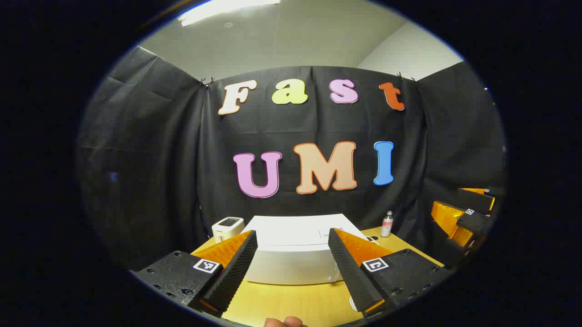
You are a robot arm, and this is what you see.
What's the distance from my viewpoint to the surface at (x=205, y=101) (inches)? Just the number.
33.4
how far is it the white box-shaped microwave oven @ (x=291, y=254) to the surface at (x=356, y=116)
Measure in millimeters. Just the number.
858
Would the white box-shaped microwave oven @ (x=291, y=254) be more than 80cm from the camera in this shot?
No
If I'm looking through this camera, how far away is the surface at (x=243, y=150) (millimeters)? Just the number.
835
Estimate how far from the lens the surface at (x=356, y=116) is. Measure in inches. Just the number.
30.3
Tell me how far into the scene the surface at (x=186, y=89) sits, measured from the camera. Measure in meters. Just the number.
0.667
